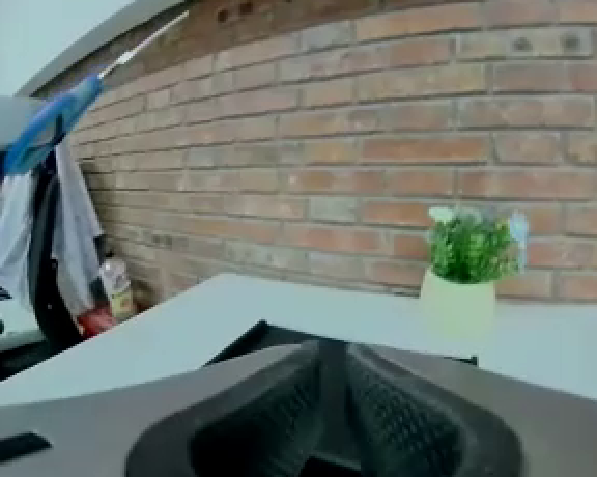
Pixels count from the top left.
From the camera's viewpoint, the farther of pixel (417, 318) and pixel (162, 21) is pixel (162, 21).
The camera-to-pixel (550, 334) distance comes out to forty-one centimetres.
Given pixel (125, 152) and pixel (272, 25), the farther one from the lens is pixel (125, 152).
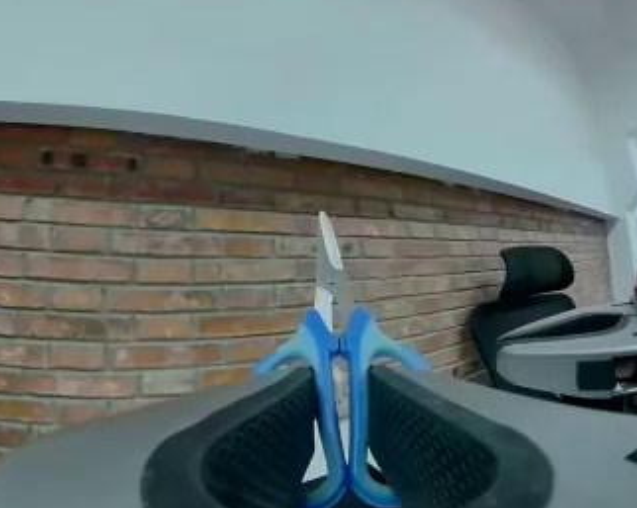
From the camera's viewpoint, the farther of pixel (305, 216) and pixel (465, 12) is pixel (465, 12).
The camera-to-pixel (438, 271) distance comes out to ninety-seven centimetres.
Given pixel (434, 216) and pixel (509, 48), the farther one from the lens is pixel (509, 48).
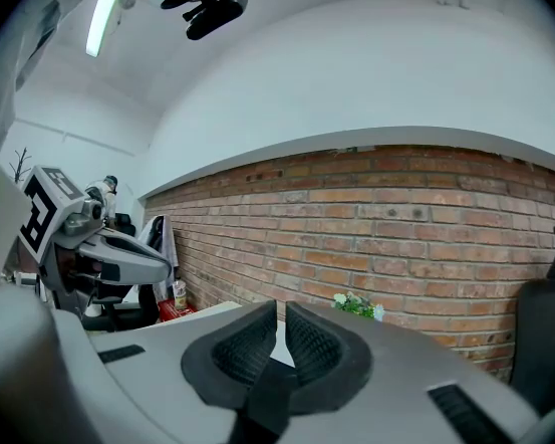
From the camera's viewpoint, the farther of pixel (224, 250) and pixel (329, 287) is pixel (224, 250).
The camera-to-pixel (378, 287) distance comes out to forty-three centimetres.
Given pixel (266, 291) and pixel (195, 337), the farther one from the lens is pixel (266, 291).
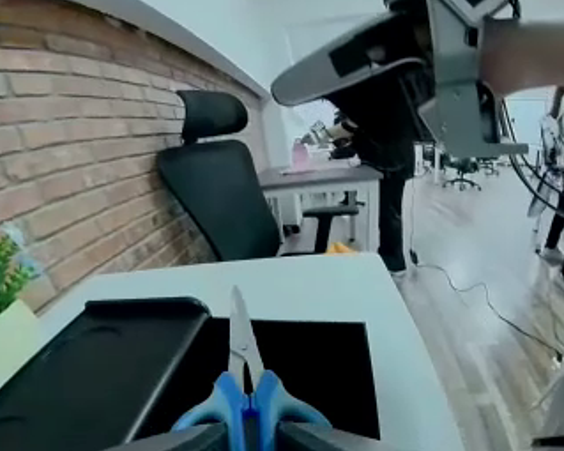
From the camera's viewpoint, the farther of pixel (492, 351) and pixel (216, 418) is pixel (492, 351).
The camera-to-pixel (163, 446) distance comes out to six centimetres.
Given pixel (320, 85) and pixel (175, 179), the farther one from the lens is pixel (175, 179).
